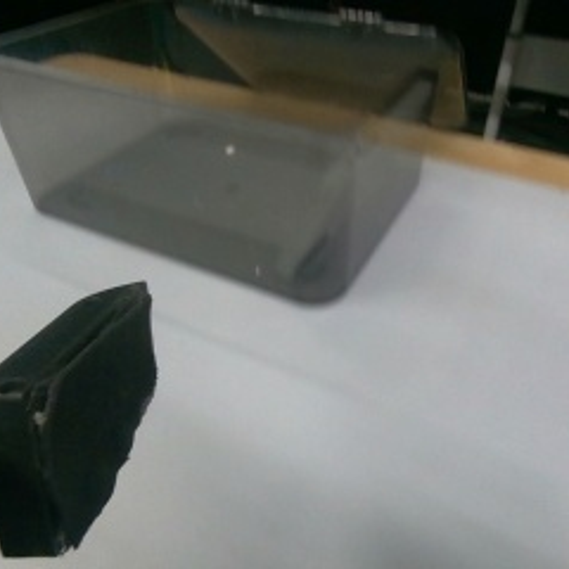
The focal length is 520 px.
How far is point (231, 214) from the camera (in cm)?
25.6
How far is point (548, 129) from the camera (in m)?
1.95
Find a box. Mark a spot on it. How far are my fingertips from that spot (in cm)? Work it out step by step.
Where the fingertips would meet: at (355, 313), depth: about 11.2 cm
Box: at (197, 112), depth: about 22.7 cm
Forward = object depth - fingertip depth = 22.7 - 11.2 = 11.5 cm
Right of the fingertips: about -6.0 cm
Down from the fingertips: about -8.2 cm
Total distance = sqrt(forward^2 + right^2 + down^2) = sqrt(11.5^2 + (-6.0)^2 + (-8.2)^2) = 15.3 cm
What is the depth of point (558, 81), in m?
1.51
